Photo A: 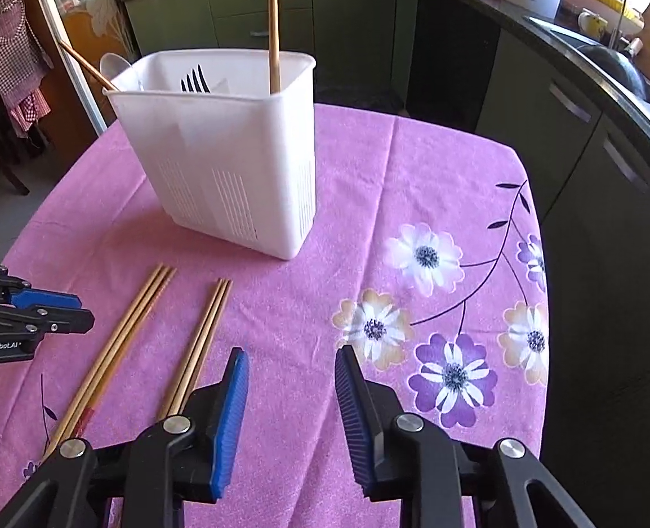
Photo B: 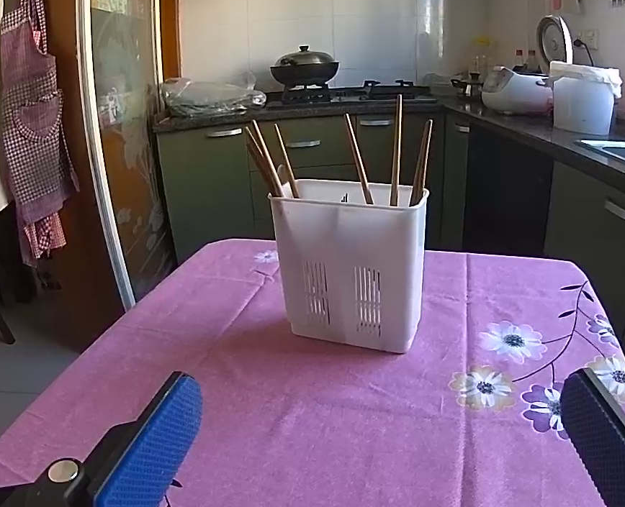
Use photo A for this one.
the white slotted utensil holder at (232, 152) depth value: 8 inches.
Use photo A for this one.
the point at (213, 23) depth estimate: 51 inches.
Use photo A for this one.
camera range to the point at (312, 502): 7 inches.
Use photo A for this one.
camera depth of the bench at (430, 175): 14 inches.
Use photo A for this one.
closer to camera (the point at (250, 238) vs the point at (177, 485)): The point at (177, 485).
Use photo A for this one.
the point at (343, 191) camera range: 13 inches.
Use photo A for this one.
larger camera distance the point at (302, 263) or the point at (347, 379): The point at (302, 263).
